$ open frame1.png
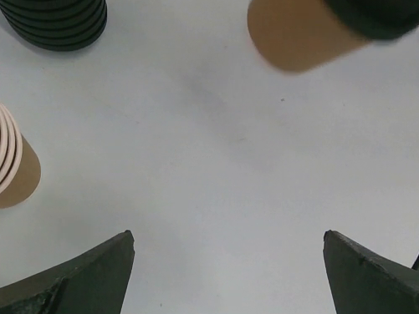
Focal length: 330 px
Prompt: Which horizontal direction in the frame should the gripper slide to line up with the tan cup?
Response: Right.

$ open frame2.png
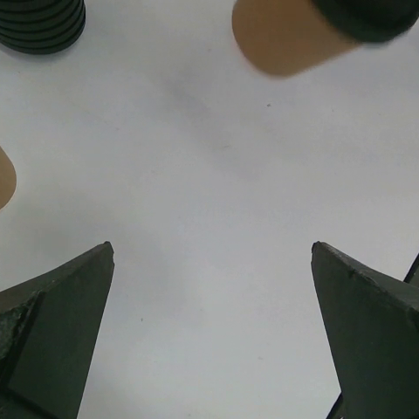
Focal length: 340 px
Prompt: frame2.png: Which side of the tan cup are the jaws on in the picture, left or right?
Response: Left.

